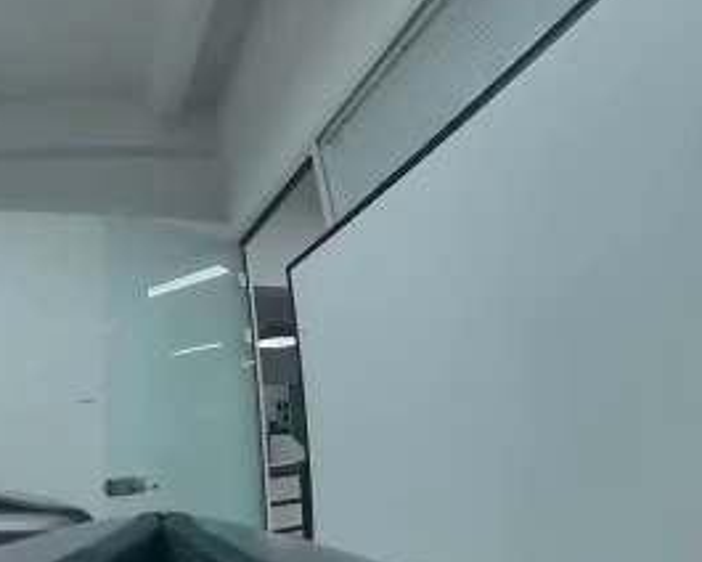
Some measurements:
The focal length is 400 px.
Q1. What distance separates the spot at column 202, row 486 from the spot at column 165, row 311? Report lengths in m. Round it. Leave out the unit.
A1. 1.0

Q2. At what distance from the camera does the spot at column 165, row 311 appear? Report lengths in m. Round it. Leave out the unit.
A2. 2.0

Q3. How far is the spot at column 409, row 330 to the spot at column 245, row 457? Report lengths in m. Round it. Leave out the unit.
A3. 1.7

